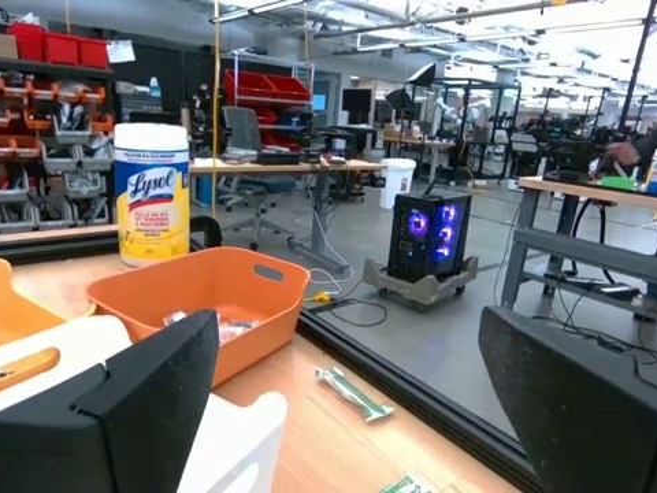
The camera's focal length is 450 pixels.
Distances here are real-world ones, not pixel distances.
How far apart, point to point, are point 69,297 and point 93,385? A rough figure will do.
0.6 m.
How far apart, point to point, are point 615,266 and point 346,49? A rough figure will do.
4.3 m.
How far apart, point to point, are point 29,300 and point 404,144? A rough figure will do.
4.9 m.
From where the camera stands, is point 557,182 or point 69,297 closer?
Point 69,297.
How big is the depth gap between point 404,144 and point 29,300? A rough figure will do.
4.6 m.
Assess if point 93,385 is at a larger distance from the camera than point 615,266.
No.
